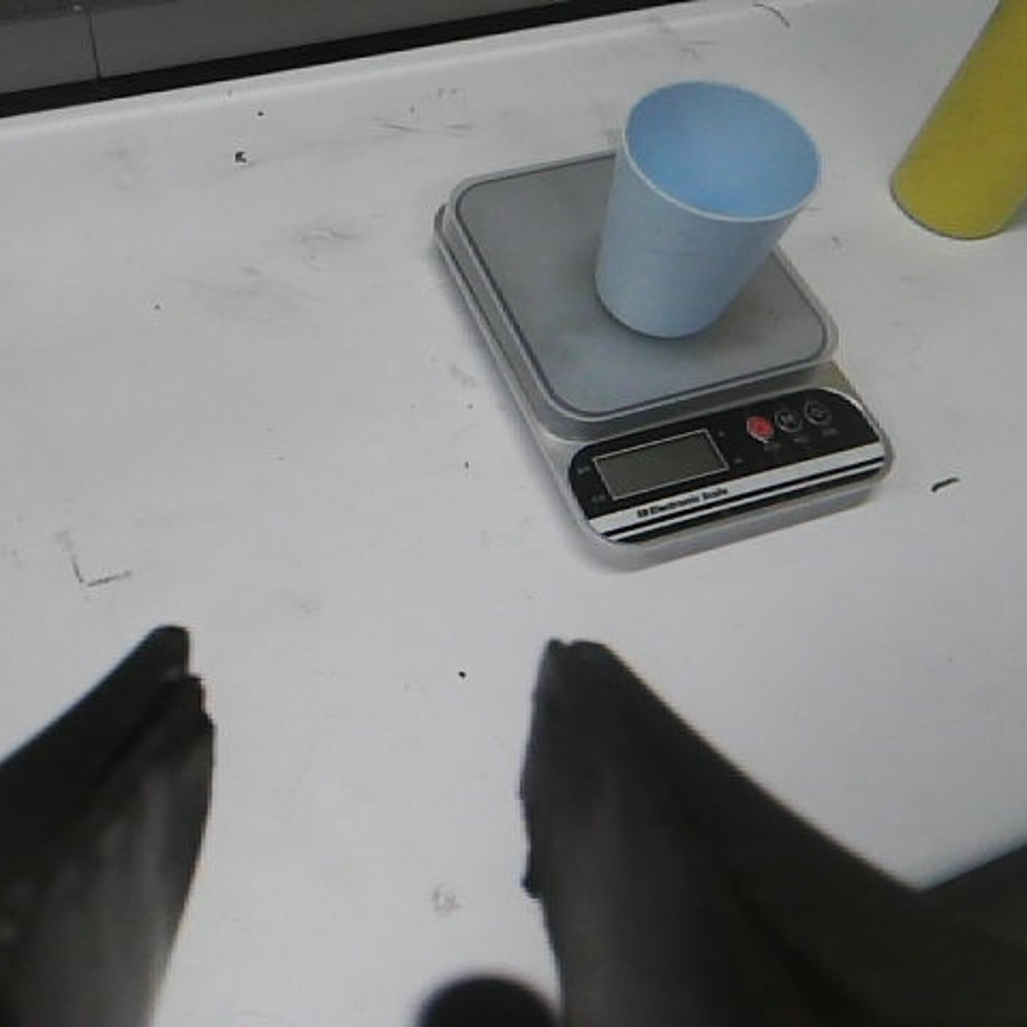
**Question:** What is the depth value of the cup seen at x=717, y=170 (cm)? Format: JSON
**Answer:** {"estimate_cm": 43.6}

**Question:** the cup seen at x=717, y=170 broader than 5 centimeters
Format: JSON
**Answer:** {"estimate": true}

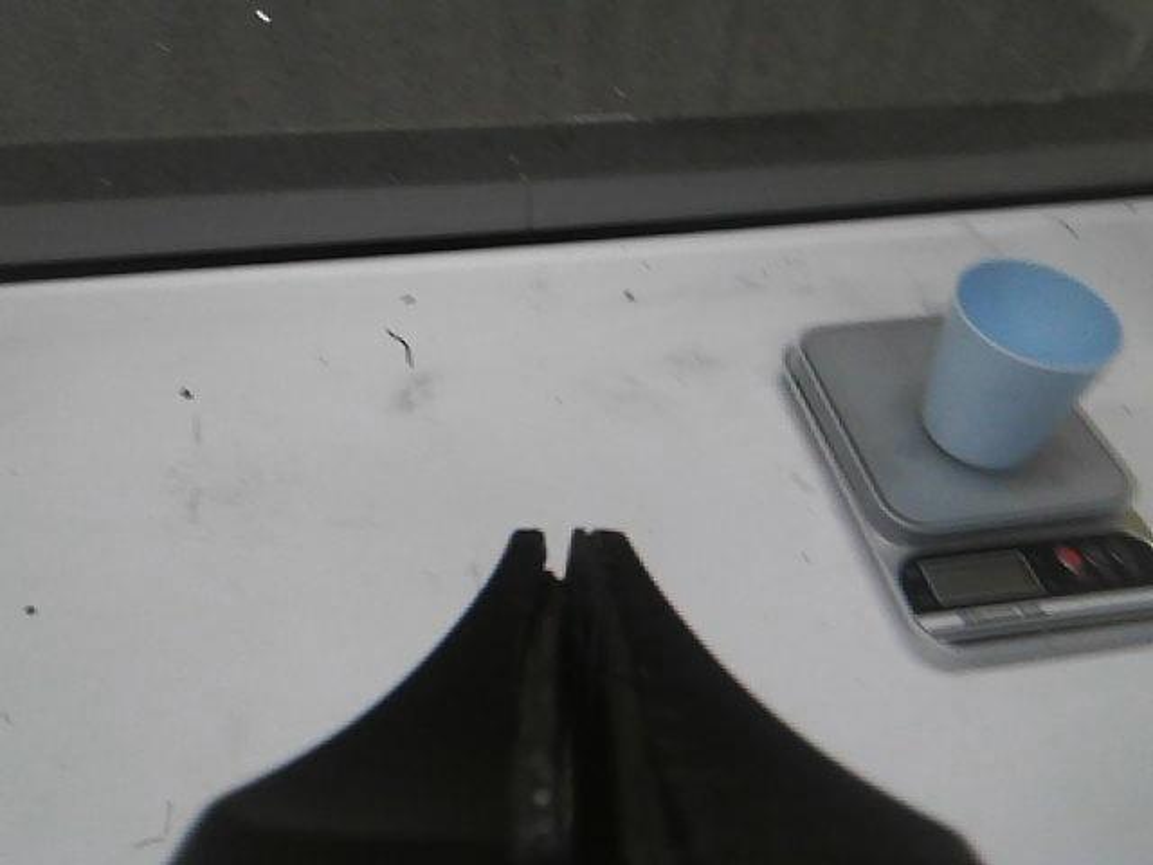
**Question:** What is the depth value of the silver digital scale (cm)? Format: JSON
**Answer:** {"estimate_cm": 43.4}

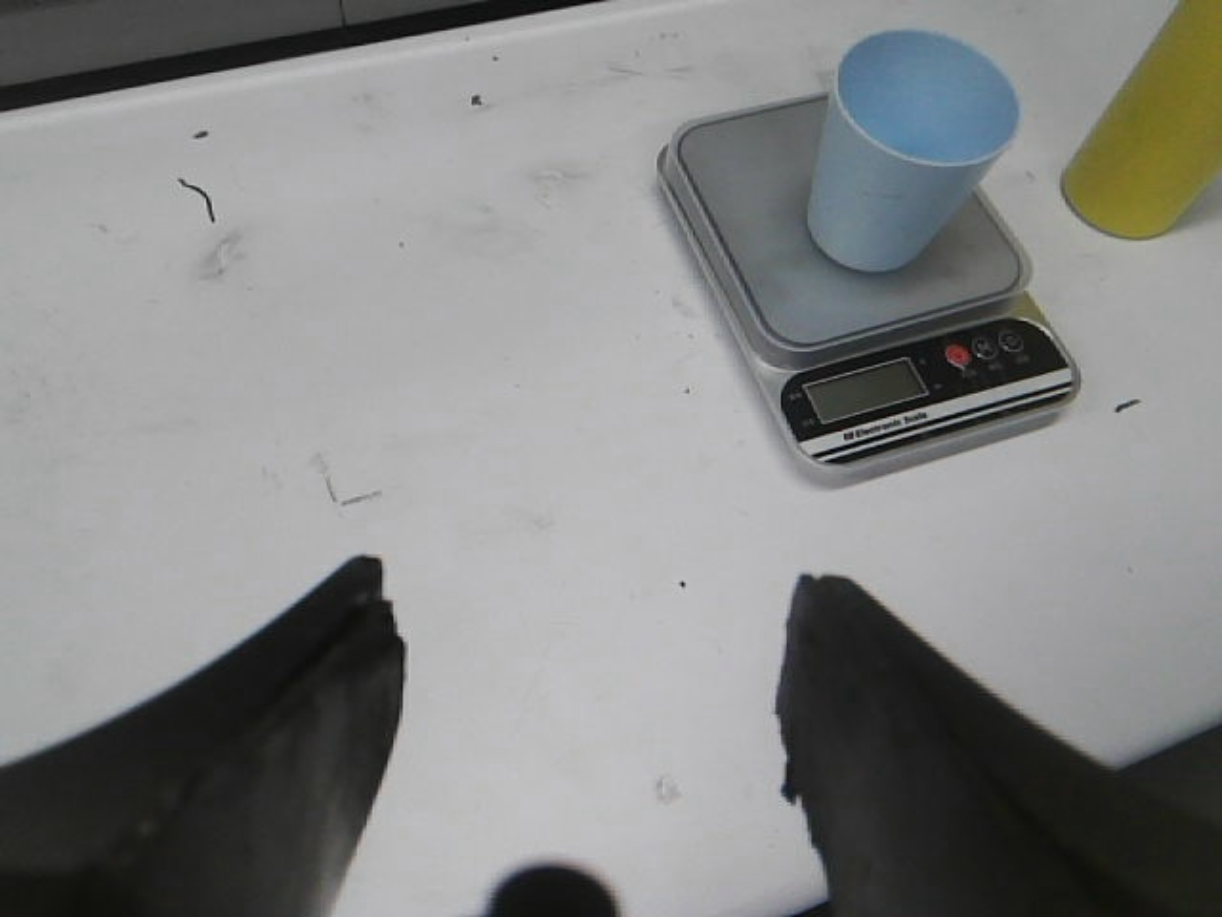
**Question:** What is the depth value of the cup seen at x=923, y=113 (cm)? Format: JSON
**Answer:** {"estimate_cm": 41.7}

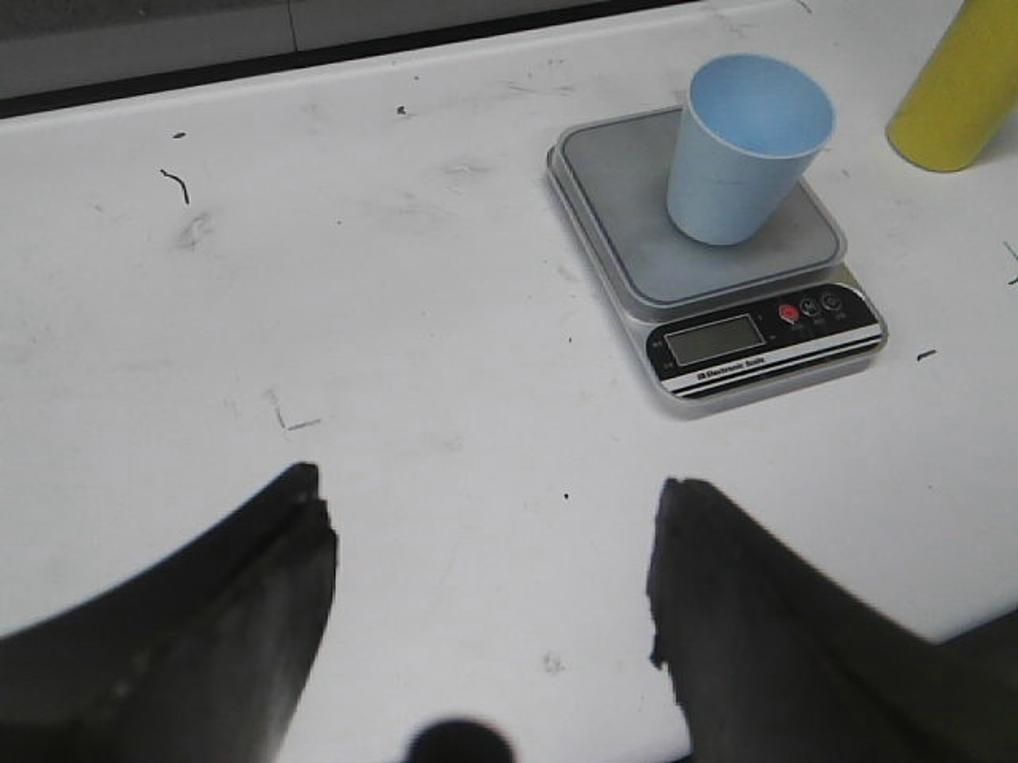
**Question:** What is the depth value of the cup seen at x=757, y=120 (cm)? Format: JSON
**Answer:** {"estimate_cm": 43.4}

